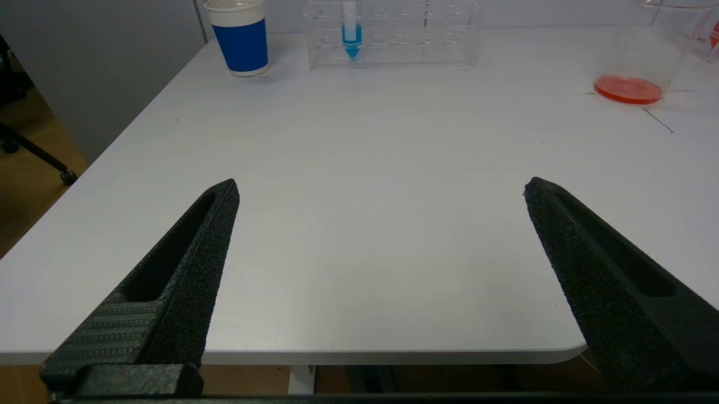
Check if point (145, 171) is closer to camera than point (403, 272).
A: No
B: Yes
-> A: No
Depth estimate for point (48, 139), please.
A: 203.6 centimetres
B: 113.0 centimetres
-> A: 203.6 centimetres
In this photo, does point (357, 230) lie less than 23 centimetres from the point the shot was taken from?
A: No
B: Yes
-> A: No
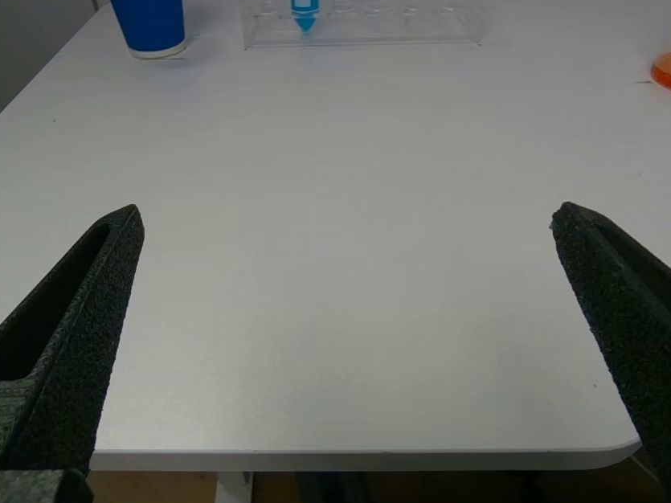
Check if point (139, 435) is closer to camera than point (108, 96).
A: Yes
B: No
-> A: Yes
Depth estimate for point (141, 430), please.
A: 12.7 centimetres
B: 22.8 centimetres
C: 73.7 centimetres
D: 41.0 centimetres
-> B: 22.8 centimetres
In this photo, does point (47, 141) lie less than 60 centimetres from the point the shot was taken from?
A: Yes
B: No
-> A: Yes
